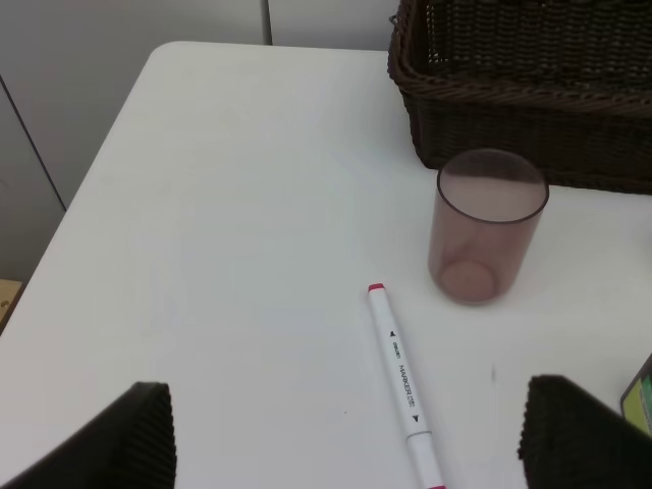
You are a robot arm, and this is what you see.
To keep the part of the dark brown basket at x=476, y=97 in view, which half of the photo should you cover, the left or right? left
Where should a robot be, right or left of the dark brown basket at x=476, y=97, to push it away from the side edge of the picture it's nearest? right
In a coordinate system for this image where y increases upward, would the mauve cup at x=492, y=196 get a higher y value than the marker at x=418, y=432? yes
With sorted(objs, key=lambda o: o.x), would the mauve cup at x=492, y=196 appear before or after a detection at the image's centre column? after
